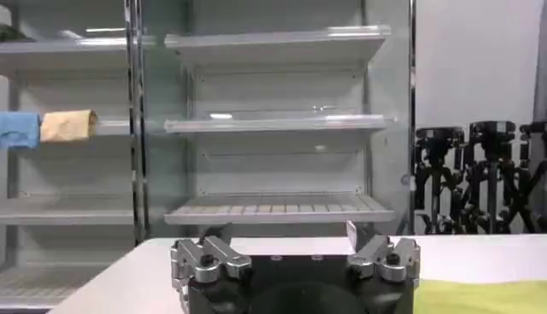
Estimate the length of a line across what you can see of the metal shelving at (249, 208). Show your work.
Physical size ≈ 87.8 cm
Edges: (175, 210), (383, 207)
Size in the image = √((383 − 175)² + (210 − 207)²) = 208 px
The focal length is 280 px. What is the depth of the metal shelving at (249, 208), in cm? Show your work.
Distance from the camera = focal length × physical size ÷ size in the image = 280 × 87.8 ÷ 208 = 118.2 cm
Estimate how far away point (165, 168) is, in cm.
117.0
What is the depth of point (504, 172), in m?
1.256
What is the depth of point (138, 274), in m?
0.488
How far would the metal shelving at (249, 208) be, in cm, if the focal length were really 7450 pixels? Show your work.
Distance from the camera = focal length × physical size ÷ size in the image = 7450 × 87.8 ÷ 208 = 3144.8 cm
